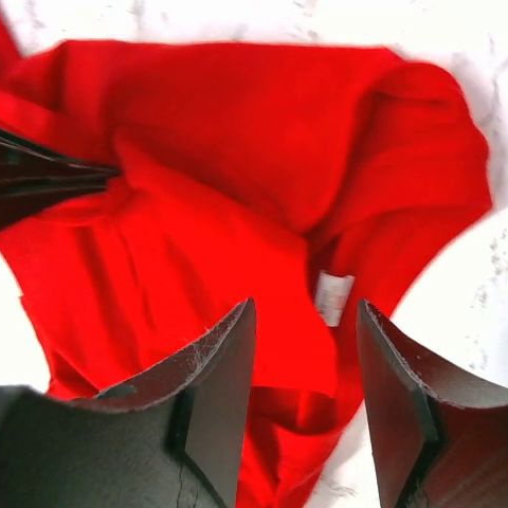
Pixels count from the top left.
Toward the red cloth near column 277, row 164, the small white fabric care label must move in the image in this vertical direction: up.
Decreasing the gripper's distance from the small white fabric care label requires a lateral move to the right.
